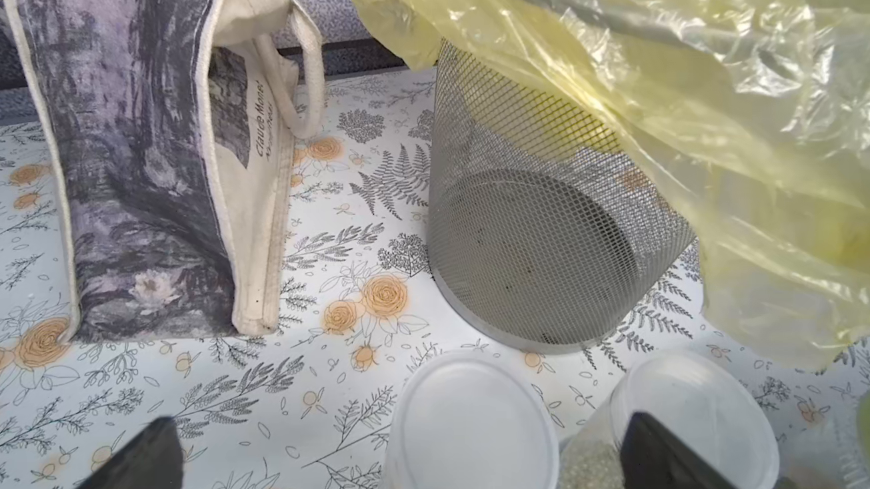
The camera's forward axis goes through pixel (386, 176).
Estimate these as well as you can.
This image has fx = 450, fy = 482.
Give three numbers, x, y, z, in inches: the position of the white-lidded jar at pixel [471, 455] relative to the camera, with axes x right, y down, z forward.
0.9, 3.2, 5.6
